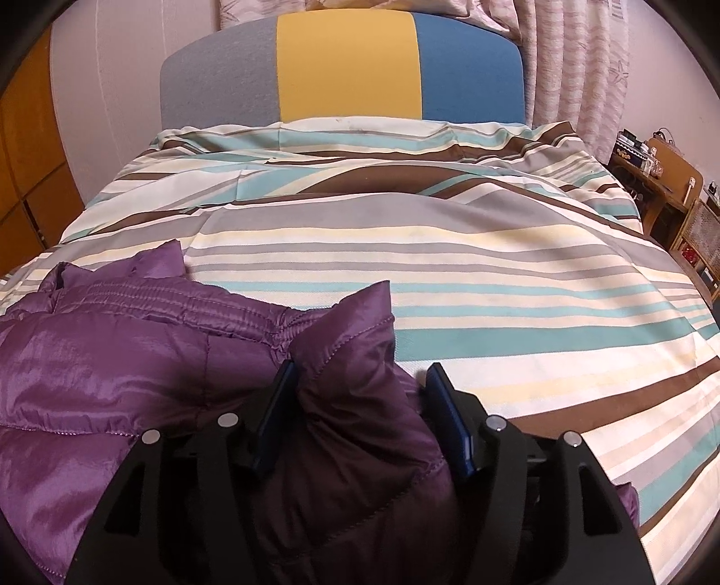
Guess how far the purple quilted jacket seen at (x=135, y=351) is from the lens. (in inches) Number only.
3.4
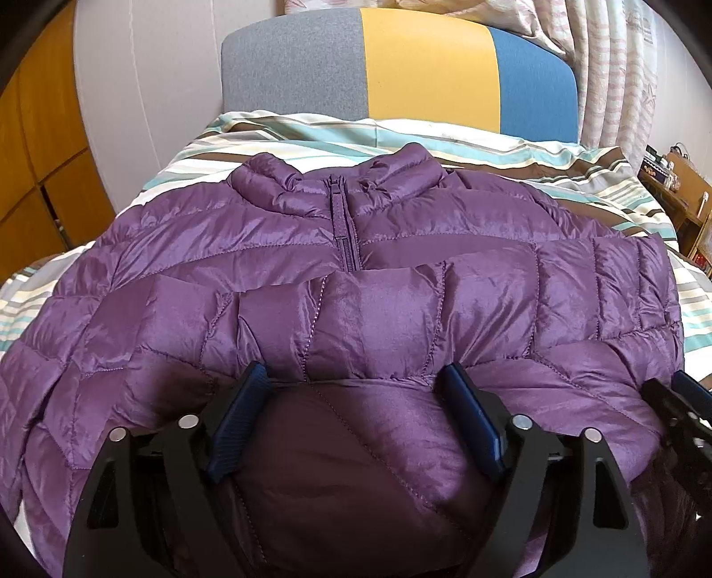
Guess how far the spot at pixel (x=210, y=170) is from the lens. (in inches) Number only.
14.2
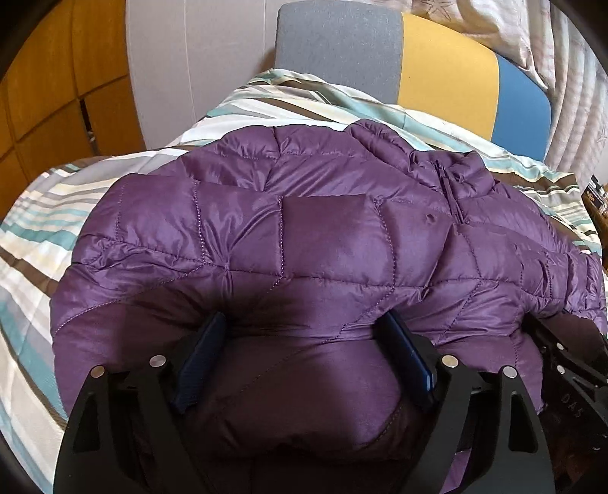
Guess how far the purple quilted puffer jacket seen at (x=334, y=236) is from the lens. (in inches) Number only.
4.2
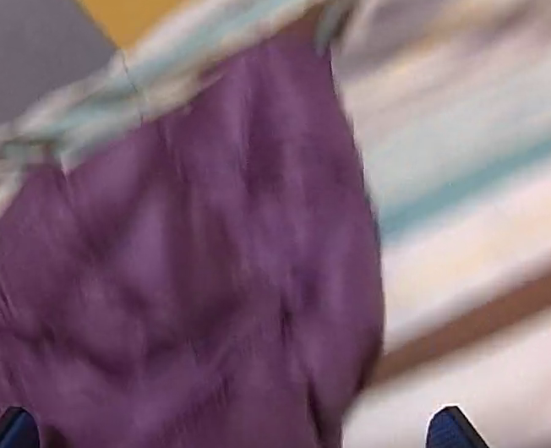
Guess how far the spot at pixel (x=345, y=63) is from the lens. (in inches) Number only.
10.4
